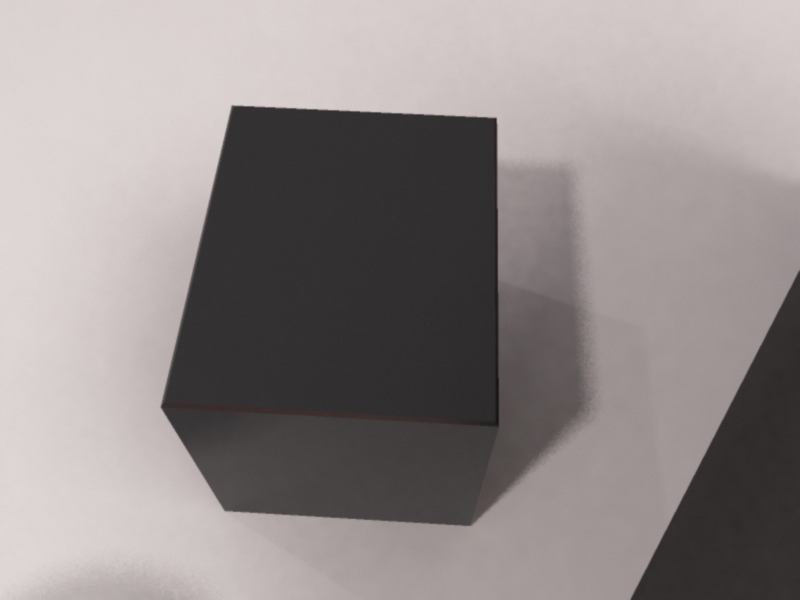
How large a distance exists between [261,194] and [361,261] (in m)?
0.033

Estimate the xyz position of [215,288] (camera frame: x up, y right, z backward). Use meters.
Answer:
(0.003, -0.043, -0.185)

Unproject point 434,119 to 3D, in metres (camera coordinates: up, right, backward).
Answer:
(0.048, 0.009, -0.213)

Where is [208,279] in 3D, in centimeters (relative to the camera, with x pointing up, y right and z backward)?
(0.5, -4.5, -18.6)

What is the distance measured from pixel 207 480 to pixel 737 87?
262mm

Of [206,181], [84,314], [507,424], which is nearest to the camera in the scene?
[507,424]

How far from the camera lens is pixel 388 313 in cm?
18.2

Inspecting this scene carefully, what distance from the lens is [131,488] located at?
238mm

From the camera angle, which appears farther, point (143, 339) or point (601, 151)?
point (601, 151)

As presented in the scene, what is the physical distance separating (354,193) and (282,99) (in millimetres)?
140

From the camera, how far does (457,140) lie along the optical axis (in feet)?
0.687

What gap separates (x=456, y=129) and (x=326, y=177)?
0.038 metres

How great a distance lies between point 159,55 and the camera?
336 mm

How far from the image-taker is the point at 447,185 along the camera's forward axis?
0.661ft

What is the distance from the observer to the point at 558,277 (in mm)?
279

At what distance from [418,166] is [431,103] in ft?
0.415

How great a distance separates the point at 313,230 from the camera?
7.63 inches

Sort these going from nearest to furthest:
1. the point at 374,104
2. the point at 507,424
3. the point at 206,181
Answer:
the point at 507,424 → the point at 206,181 → the point at 374,104

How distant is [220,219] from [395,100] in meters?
0.148

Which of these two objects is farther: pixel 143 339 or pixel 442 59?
pixel 442 59

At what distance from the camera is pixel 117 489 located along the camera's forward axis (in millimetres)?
238

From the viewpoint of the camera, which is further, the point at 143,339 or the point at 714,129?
the point at 714,129

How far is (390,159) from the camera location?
206 millimetres
